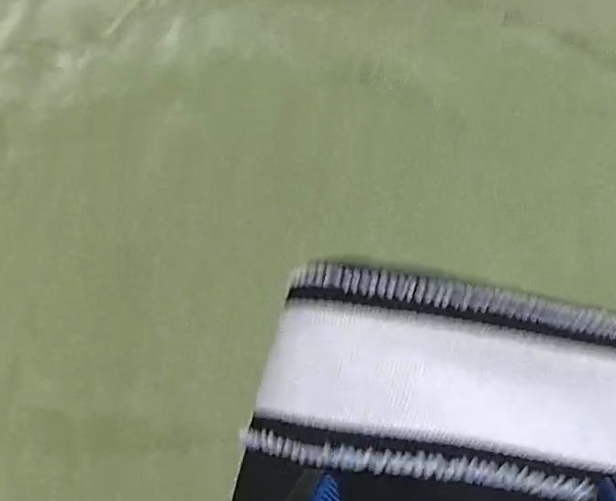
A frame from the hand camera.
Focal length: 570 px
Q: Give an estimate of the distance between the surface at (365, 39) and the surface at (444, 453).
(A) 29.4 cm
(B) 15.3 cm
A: A
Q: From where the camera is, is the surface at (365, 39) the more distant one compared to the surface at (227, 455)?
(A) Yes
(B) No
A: A
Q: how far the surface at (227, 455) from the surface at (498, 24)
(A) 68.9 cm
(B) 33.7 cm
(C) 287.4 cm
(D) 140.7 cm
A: B
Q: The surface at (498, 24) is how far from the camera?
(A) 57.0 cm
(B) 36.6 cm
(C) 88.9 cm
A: B
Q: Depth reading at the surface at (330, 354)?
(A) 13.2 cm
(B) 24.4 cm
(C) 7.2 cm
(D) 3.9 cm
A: A
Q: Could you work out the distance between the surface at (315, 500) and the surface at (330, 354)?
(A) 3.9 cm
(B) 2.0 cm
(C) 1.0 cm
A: A
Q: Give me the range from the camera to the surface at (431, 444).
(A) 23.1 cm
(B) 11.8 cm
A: B
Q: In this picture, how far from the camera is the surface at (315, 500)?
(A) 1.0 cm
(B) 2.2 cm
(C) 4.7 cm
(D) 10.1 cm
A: D
